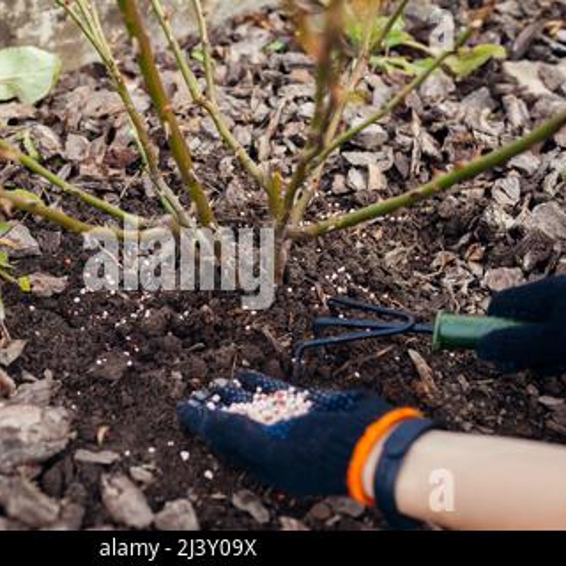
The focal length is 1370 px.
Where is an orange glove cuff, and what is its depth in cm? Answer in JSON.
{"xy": [370, 446], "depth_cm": 109.6}
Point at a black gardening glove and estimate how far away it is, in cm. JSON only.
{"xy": [285, 441], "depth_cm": 110.8}
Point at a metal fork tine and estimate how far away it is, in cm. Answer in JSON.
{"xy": [358, 324], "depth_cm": 118.9}
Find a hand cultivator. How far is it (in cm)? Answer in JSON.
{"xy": [398, 326], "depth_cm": 119.2}
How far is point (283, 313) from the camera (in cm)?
125.4
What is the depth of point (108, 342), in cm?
122.8
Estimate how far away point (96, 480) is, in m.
1.116
